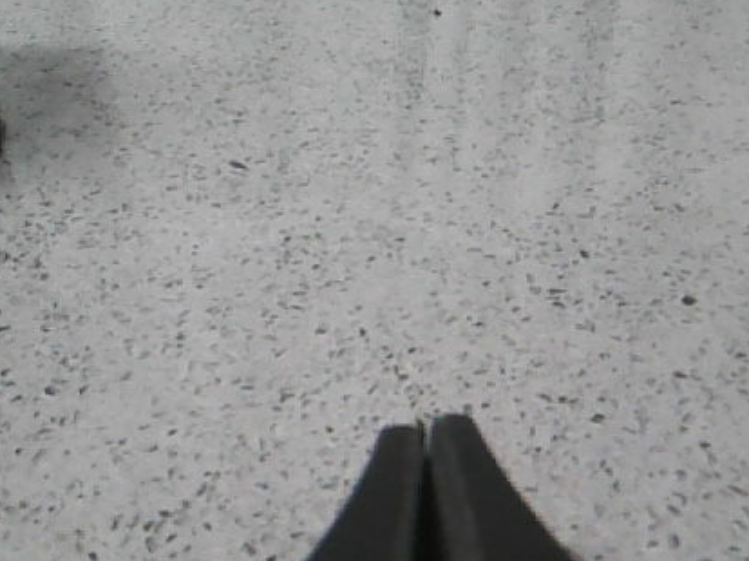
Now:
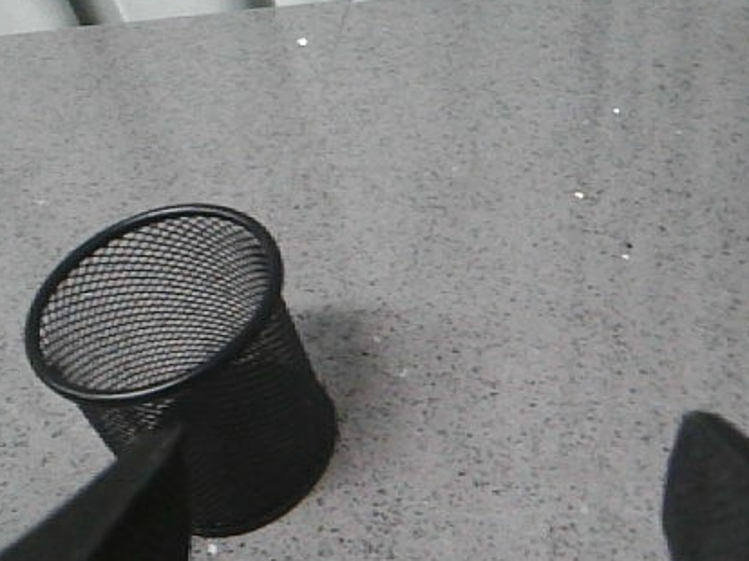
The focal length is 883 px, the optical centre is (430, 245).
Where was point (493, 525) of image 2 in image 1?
[202, 235]
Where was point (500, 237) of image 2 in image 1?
[280, 3]
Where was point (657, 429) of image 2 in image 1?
[449, 153]
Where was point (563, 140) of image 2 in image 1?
out of view
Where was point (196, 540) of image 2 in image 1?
on the gripper
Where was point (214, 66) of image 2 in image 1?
out of view
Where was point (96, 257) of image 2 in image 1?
out of view
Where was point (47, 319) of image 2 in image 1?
out of view
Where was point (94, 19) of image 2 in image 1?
out of view
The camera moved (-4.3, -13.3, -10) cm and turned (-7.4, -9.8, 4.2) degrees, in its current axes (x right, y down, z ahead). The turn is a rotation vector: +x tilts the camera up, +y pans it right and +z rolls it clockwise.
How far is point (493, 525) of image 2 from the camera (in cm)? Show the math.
Match in image 1: (202, 235)
Lens distortion: small
Corrected for the turn = (202, 235) rotated by (7.4, 9.8, -4.2) degrees = (352, 133)
Disparity in y = 133 - 525 = -392 px
Pixels from centre = 133 - 245 = -112 px
Depth = (focal length × move down - pixels from centre × move ahead) / disparity = (883 × (-13.3) - (-112) × (-10)) / (-392) = (-11743.9 - 1120) / (-392) = -12863.9 / (-392) = 32.8 cm
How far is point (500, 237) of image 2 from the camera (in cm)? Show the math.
Match in image 1: (280, 3)
Lens distortion: small
Corrected for the turn = (280, 3) rotated by (7.4, 9.8, -4.2) degrees = (407, -113)
Disparity in y = -113 - 237 = -350 px
Pixels from centre = -113 - 245 = -358 px
Depth = (focal length × move down - pixels from centre × move ahead) / disparity = (883 × (-13.3) - (-358) × (-10)) / (-350) = (-11743.9 - 3580) / (-350) = -15323.9 / (-350) = 43.8 cm
